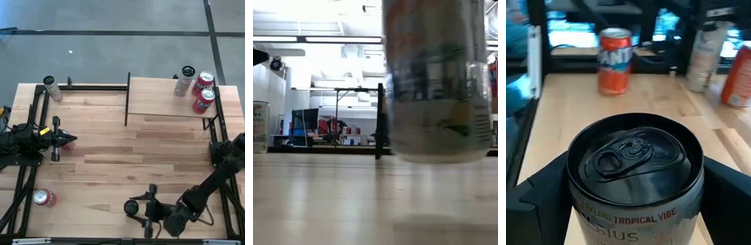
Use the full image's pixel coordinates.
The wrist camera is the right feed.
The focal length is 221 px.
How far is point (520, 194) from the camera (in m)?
0.06
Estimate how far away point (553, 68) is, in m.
0.53
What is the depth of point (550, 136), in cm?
36.0
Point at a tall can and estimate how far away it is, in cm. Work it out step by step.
Location: (633, 180)
Endpoints: (568, 178), (704, 178)
Apparent span = 704 - 568 = 136 px
Actual span ≈ 5.0 cm
Depth = focal length × actual span / apparent span = 221 × 5.0 / 136 = 8.1 cm
